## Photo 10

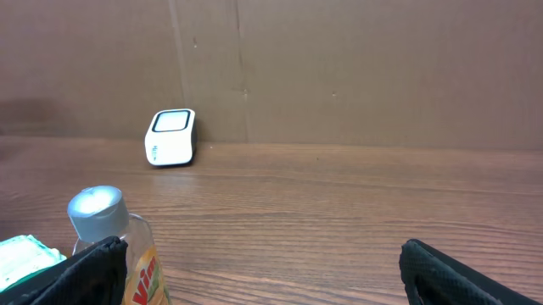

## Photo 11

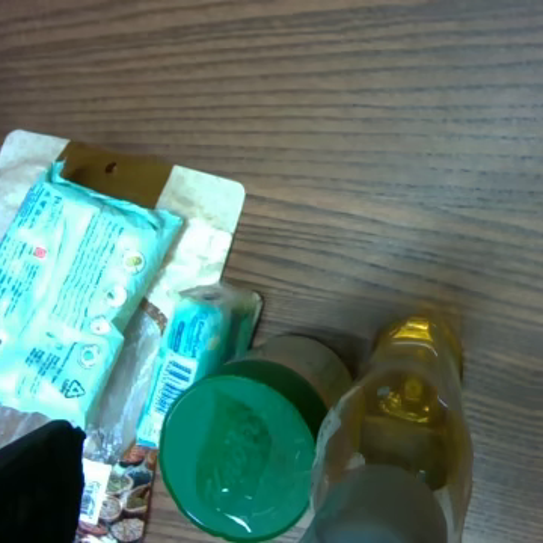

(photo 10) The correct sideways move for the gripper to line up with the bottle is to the left.
